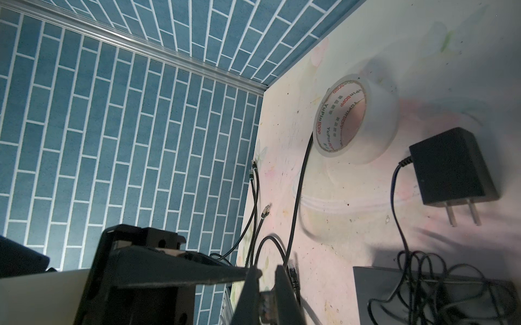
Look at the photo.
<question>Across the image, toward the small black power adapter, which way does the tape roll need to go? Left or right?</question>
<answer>right</answer>
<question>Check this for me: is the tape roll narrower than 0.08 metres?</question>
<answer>nope</answer>
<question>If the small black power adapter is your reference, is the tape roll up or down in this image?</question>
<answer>up</answer>
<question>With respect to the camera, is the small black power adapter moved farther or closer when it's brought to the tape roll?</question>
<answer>farther</answer>
